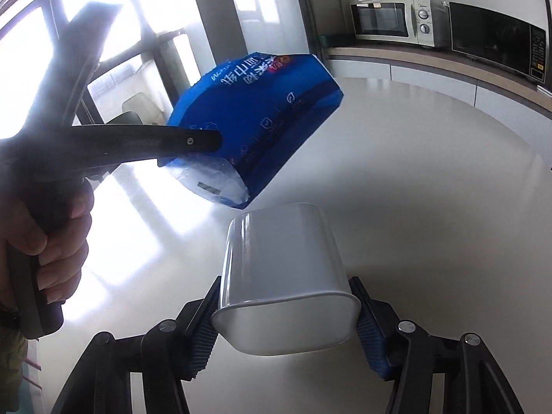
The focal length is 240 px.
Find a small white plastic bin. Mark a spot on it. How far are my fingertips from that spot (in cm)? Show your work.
Where the fingertips would meet: at (290, 288), depth ≈ 12.9 cm
Small white plastic bin: at (286, 276), depth ≈ 8.3 cm
Forward = object depth - fingertip depth = 8.3 - 12.9 = -4.6 cm
Right of the fingertips ≈ -0.2 cm
Down from the fingertips ≈ -1.7 cm
Straight-line distance = sqrt(forward^2 + right^2 + down^2) = sqrt((-4.6)^2 + (-0.2)^2 + (-1.7)^2) = 4.9 cm
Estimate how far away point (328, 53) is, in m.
0.99
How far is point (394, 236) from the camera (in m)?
0.16
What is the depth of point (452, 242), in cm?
14.5
